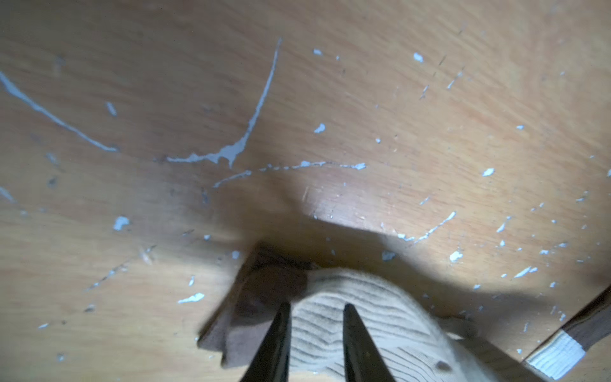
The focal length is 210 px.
Find the real distance, not the image one, between the spot at (301, 115) and the spot at (210, 225). Don't use digits.
sixty millimetres
what is distance of the spot at (301, 115) to the camera
Don't use digits.
eighty-six millimetres
The spot at (236, 157) closer than the spot at (523, 231)? (yes/no)
yes
Give me the range from the camera to the spot at (210, 225). Don't use digits.
ninety-four millimetres
I want to know how far the spot at (312, 25) is from the camera. Don't use digits.
seventy-five millimetres
